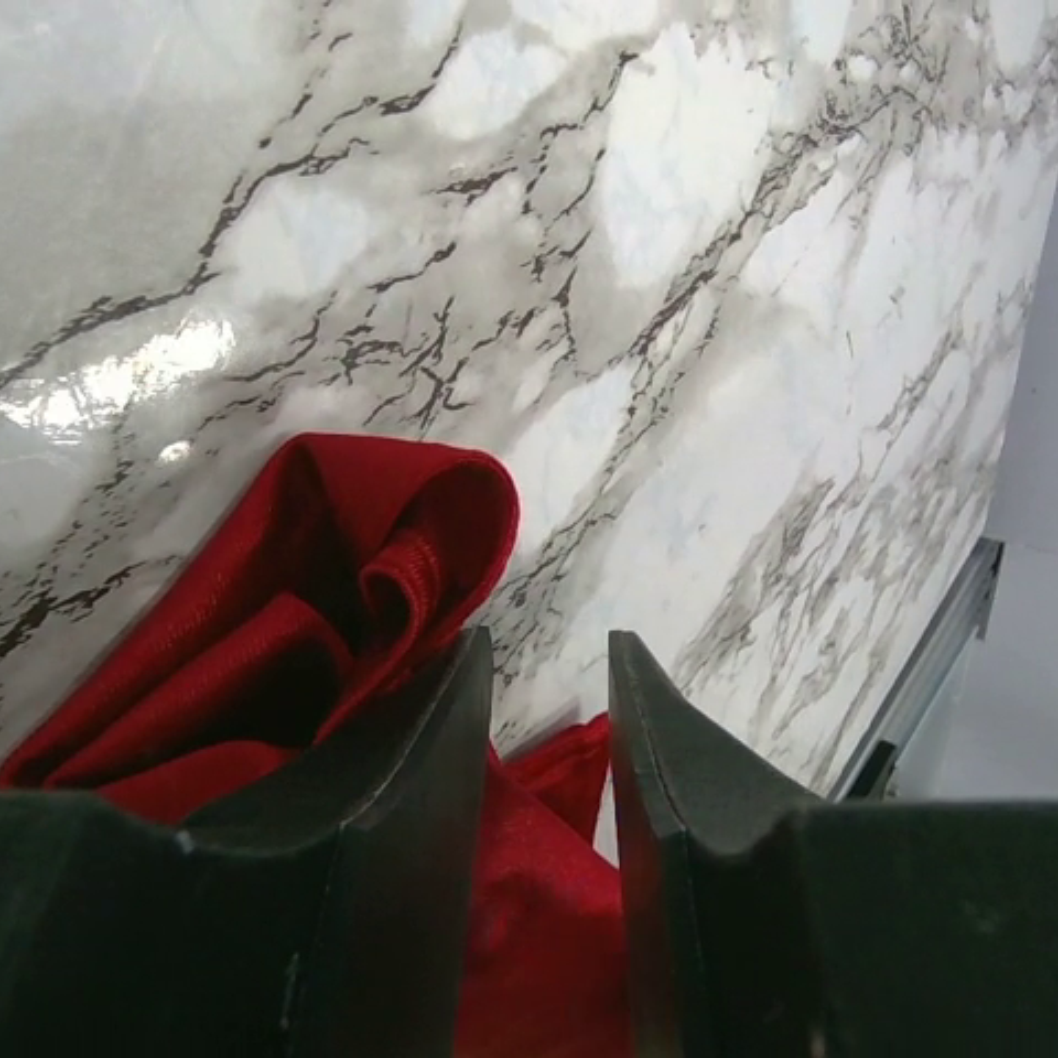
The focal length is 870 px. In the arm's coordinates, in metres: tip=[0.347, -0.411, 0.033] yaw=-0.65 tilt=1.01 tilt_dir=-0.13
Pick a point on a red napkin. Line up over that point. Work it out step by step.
Red napkin: pixel (364, 545)
Going straight down, the gripper lands at: (486, 624)
Gap right in the image ≈ -0.030 m
Gap up in the image ≈ 0.030 m
Image right, in the arm's axes = (cos(yaw), sin(yaw)) = (cos(-0.65), sin(-0.65)) = (0.796, -0.605)
Image up, in the arm's axes = (-sin(yaw), cos(yaw)) = (0.605, 0.796)
Move = gap right × image right + gap up × image up = -0.030 × (0.796, -0.605) + 0.030 × (0.605, 0.796) = (-0.006, 0.042) m
Target = tip + move = (0.347, -0.411) + (-0.006, 0.042) = (0.341, -0.369) m
Distance to move = √((-0.006)² + 0.042²) = 0.042 m
Lined up before moving (within 0.02 m)? 0.042 ≥ 0.02, so no
